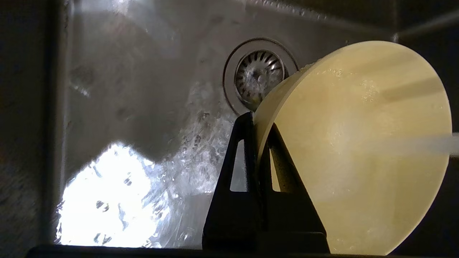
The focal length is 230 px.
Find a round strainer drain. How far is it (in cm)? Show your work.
Location: (259, 75)
Edge pixels: (226, 97), (281, 45)
Span in the image = sqrt((281 - 226)^2 + (97 - 45)^2) = 76 px
True span: about 10.5 cm
Distance = focal length * true span / span in the image = 230 * 10.5 / 76 = 31.8 cm
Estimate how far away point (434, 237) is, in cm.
32.0
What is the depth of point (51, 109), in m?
0.230
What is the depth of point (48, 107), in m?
0.225
